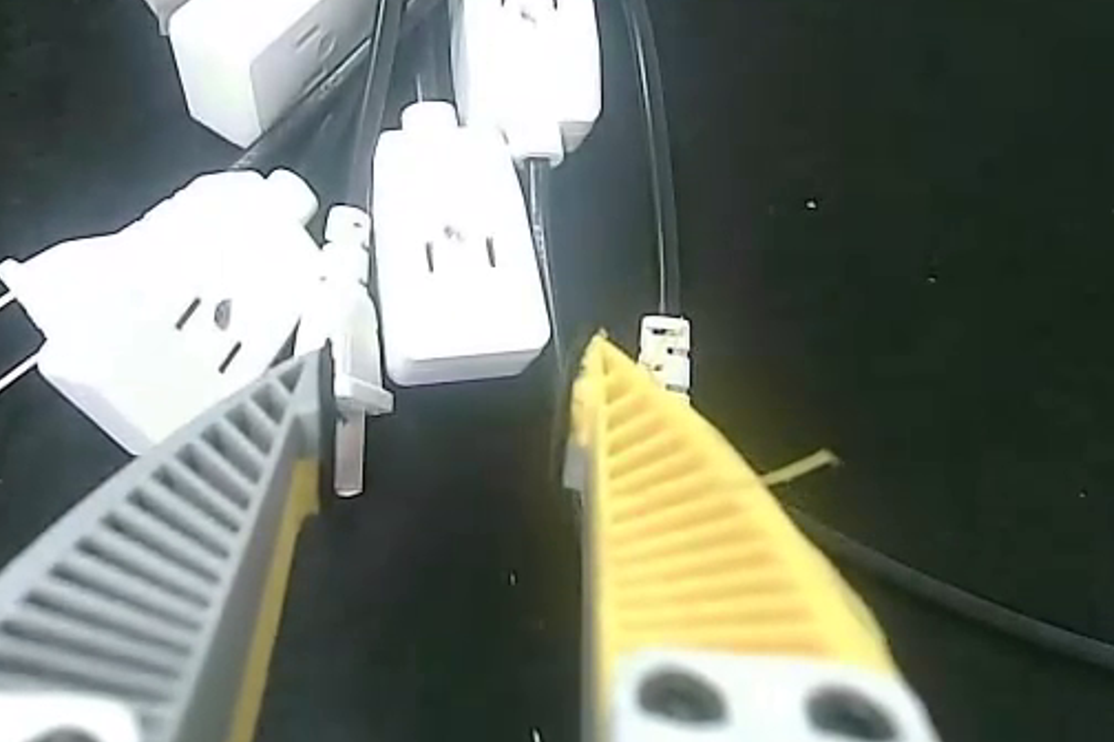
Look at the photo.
> Please, the length of the socket @ (x=452, y=239), in cm? Format: JSON
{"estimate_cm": 5.9}
> Can the hand, opened 6.9cm, get around the socket @ (x=452, y=239)? Format: JSON
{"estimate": true}
